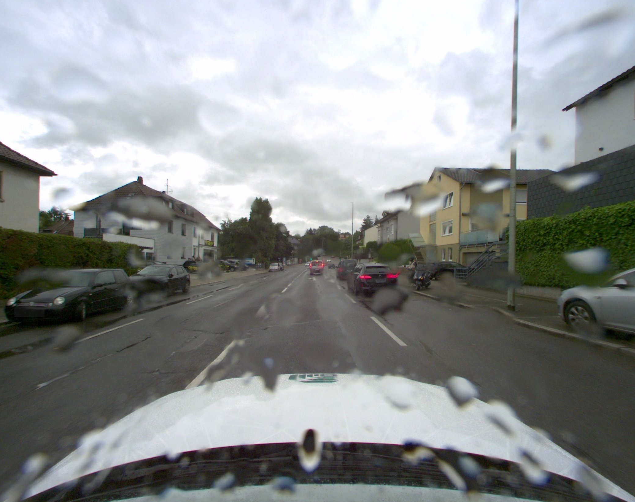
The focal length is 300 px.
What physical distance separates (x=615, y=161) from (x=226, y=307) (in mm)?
13182

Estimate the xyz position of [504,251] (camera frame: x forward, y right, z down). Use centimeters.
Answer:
(1408, 862, 3)

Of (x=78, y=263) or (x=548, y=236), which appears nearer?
(x=548, y=236)

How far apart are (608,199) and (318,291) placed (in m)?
11.5

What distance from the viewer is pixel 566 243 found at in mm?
10221

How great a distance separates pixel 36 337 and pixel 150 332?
9.86 ft

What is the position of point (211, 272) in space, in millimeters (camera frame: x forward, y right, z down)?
(33593, -12247, 2465)

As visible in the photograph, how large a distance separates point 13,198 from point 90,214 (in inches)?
634

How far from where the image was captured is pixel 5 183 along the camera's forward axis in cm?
1513

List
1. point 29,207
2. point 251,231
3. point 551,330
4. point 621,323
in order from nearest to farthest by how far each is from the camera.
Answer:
point 621,323 → point 551,330 → point 29,207 → point 251,231

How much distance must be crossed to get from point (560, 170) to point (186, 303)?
14.9m

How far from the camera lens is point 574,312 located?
615cm

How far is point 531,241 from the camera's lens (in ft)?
38.7

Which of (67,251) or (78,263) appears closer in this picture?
(67,251)

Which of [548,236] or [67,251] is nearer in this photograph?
[548,236]

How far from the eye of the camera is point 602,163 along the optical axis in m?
9.92

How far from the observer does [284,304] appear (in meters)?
10.9

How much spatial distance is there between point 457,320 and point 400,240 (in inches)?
1291

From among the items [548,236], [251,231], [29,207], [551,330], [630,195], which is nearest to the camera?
[551,330]

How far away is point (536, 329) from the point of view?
669 cm

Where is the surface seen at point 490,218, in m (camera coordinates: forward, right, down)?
(28.56, 16.18, -2.98)

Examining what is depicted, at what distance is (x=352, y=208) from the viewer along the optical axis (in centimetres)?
4382

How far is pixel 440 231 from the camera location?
3272cm
